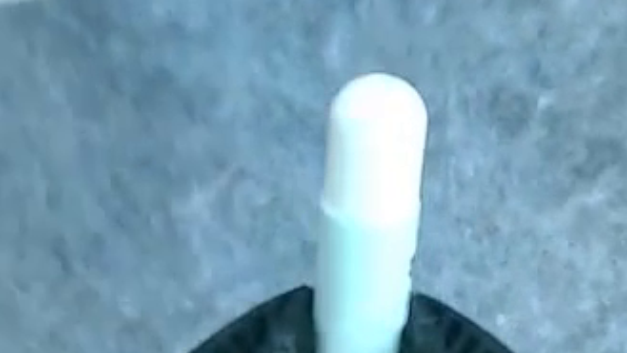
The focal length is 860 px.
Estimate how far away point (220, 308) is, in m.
0.185
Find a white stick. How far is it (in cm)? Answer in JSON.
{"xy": [378, 115], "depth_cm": 9.7}
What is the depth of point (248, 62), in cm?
17.5
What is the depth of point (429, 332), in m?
0.113
